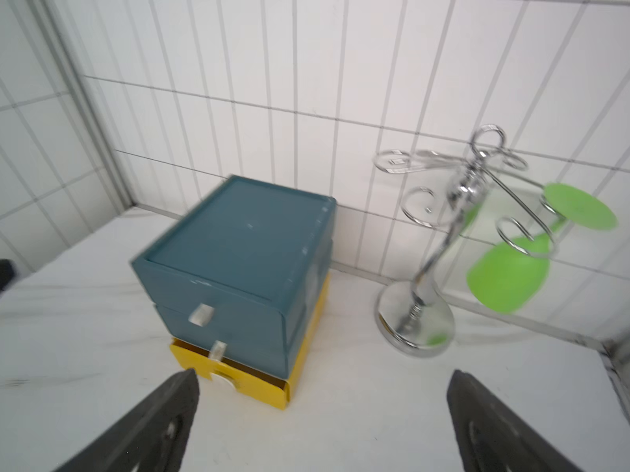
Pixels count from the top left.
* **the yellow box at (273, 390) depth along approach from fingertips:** 0.175 metres
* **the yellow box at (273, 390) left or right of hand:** left
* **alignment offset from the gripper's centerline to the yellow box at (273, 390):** left by 0.071 metres, down by 0.254 metres
